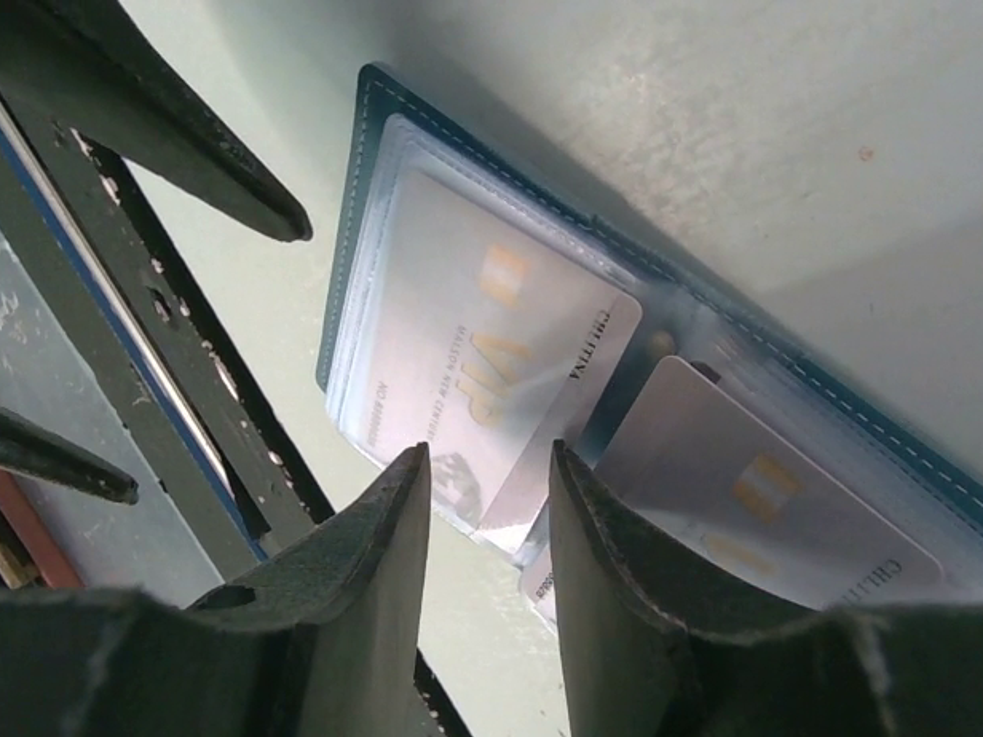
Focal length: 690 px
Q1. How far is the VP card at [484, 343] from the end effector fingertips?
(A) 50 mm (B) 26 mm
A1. (B) 26 mm

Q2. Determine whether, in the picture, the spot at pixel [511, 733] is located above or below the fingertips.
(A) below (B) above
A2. (A) below

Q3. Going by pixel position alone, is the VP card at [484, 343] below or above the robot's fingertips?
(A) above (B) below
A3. (A) above

